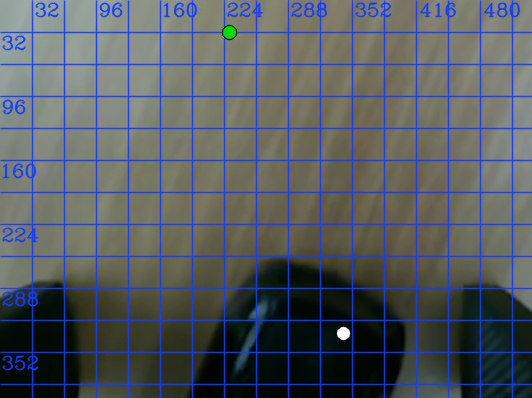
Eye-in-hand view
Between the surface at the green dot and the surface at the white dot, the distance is 50 mm.
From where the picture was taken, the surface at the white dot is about 105 mm away.
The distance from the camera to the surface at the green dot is 114 mm.
